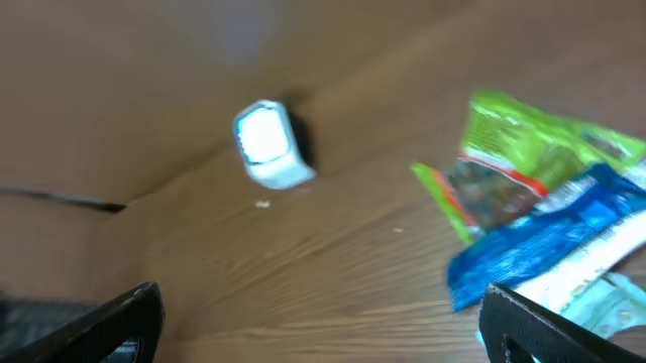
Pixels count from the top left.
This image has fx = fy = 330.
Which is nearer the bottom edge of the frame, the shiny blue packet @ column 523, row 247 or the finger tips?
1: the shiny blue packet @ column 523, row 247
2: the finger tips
2
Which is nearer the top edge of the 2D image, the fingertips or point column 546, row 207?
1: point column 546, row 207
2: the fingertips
1
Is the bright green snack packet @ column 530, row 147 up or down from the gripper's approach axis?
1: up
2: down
2
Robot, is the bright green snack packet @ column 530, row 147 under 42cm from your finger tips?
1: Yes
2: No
1
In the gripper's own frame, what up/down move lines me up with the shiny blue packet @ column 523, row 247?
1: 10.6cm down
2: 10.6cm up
1
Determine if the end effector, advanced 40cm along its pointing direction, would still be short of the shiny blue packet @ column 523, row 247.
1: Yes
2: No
2
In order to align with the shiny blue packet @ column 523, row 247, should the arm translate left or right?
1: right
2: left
1
